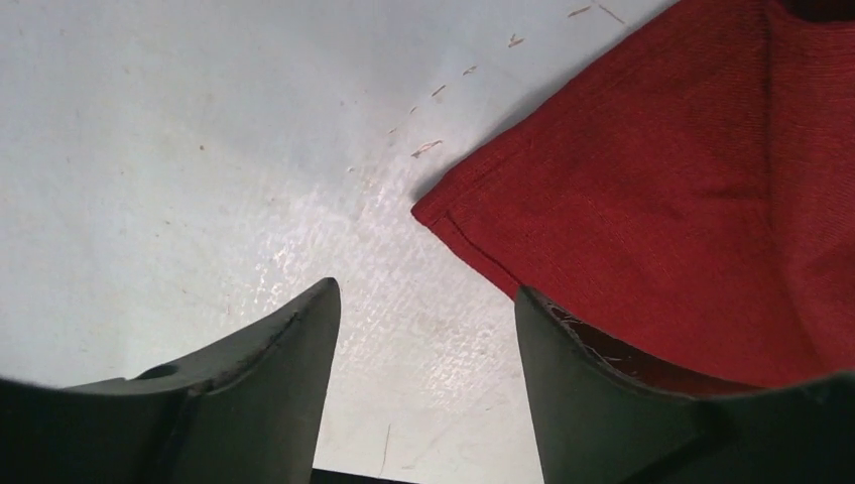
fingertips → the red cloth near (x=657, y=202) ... 0.096m
